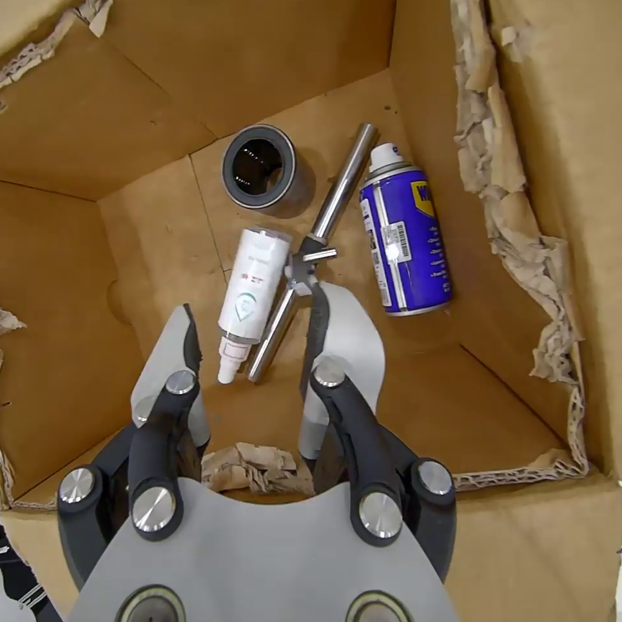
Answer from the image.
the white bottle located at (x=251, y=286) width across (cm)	3.8
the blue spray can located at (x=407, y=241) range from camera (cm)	20.0
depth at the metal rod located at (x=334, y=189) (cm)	23.8
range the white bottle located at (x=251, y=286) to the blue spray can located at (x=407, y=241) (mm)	116
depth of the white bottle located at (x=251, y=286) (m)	0.236
